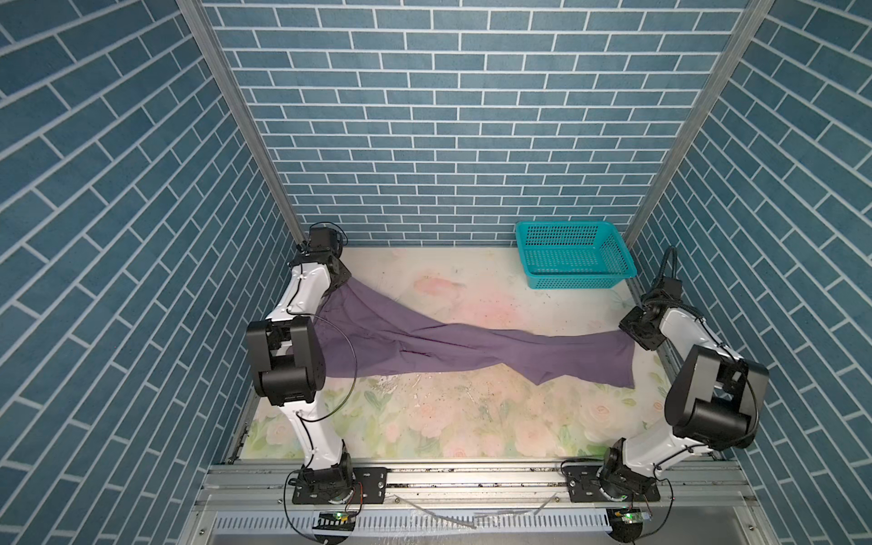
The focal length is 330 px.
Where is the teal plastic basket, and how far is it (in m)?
(551, 255), 1.216 m
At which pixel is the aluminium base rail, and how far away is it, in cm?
(714, 507), 77.3 cm
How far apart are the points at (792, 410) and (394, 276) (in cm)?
103.4
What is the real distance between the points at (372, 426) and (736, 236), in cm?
98.5
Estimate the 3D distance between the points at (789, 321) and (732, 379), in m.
0.302
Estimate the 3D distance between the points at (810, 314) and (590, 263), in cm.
61.2
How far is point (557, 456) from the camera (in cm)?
80.2
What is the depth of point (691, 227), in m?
0.930
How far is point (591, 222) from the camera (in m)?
1.178
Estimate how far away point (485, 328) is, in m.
1.030
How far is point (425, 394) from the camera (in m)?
0.890
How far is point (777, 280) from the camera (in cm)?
68.2
